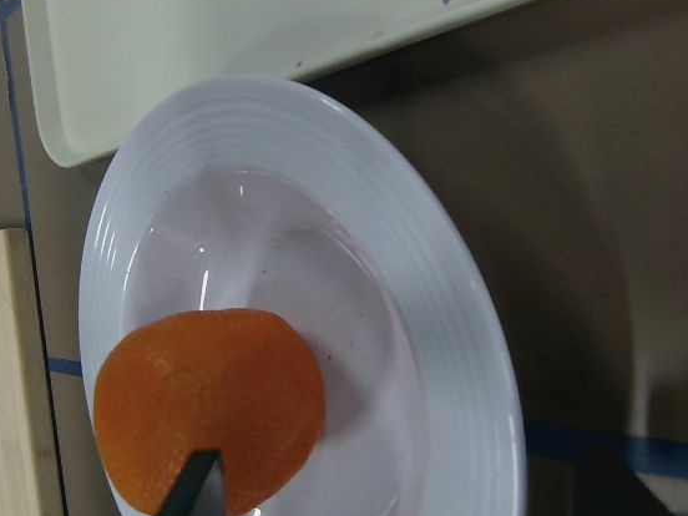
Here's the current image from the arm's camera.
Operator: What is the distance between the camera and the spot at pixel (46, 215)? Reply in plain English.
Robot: The spot at pixel (46, 215) sits about 14.7 in away.
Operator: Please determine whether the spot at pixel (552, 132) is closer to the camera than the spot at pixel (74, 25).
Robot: Yep.
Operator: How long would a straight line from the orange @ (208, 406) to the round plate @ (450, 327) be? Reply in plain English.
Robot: They're about 2.9 in apart.
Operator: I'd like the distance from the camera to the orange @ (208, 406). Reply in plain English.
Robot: Maybe 6.7 in.
